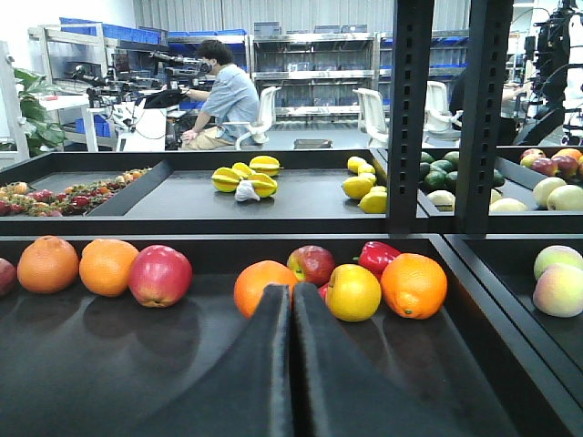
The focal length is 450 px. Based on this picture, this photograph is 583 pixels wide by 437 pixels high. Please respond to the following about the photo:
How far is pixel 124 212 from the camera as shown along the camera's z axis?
116.0 cm

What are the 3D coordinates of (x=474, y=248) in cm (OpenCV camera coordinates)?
(31.9, 7.4, 78.4)

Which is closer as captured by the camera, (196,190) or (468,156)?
(468,156)

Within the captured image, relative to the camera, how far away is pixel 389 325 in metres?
0.65

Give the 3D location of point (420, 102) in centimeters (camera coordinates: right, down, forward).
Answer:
(22.0, -17.7, 76.2)

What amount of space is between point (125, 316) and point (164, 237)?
0.557 feet

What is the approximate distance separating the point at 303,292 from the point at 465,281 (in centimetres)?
58.3

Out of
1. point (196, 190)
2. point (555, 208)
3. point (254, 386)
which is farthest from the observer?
point (196, 190)

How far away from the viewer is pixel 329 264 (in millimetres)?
737

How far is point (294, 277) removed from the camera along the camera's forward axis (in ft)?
2.17

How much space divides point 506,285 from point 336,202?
0.53 m

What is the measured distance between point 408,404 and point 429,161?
1470 mm

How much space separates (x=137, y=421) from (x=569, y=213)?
83.4 centimetres

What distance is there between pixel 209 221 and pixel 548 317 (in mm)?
607

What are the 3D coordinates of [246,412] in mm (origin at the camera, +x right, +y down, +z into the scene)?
(-6, 29, 63)

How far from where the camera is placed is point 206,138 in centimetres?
334.7

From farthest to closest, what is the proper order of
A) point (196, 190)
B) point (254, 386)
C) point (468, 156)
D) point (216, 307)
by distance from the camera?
point (196, 190) → point (468, 156) → point (216, 307) → point (254, 386)

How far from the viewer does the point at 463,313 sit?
0.62 m

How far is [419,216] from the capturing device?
0.90m

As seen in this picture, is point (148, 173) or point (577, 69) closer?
point (148, 173)

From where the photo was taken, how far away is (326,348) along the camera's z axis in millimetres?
84

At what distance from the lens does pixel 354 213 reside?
3.717ft
